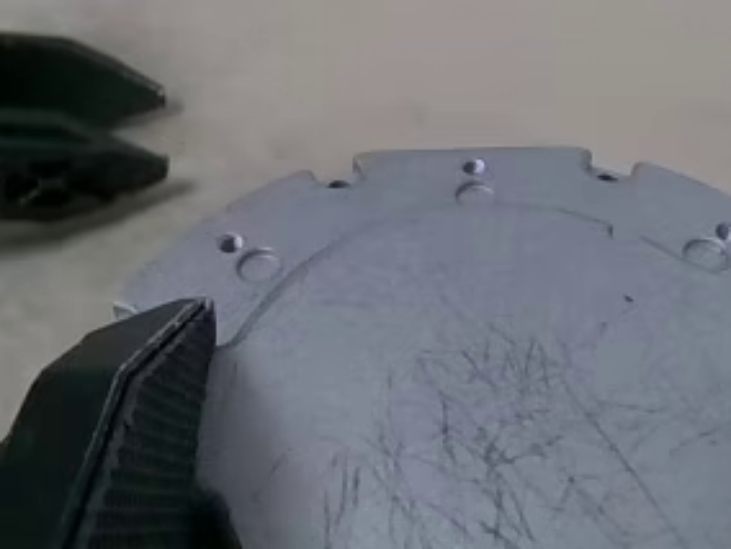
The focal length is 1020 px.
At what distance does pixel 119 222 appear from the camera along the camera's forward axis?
25.1 cm

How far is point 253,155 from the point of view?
0.271m

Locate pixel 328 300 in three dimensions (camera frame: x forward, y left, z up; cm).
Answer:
(11.0, 0.4, -0.3)

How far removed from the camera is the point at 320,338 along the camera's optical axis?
0.348ft

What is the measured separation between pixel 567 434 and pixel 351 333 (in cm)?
2.4

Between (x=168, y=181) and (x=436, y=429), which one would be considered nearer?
(x=436, y=429)

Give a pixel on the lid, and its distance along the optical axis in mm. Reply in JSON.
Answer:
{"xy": [505, 452], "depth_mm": 95}

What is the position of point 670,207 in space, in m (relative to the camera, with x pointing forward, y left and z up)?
(0.119, -0.036, 0.008)

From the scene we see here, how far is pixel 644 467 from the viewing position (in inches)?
3.65

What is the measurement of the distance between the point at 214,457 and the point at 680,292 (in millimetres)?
51

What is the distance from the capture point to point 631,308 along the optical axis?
0.350 ft

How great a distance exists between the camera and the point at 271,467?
0.311 ft

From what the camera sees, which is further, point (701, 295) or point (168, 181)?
point (168, 181)

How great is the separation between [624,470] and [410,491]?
0.019m

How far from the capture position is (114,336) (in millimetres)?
92

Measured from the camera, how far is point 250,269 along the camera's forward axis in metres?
0.115

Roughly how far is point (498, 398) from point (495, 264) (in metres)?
0.018
